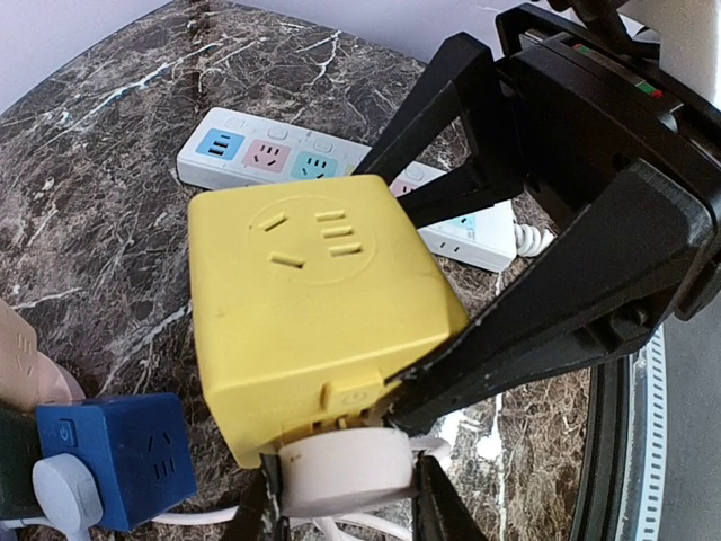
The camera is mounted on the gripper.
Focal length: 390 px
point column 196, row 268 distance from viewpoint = 80 millimeters.
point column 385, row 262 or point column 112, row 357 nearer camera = Point column 385, row 262.
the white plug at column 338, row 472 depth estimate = 74 millimeters.
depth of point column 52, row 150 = 296 millimeters.
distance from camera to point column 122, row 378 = 220 millimeters.
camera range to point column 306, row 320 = 74 millimeters.
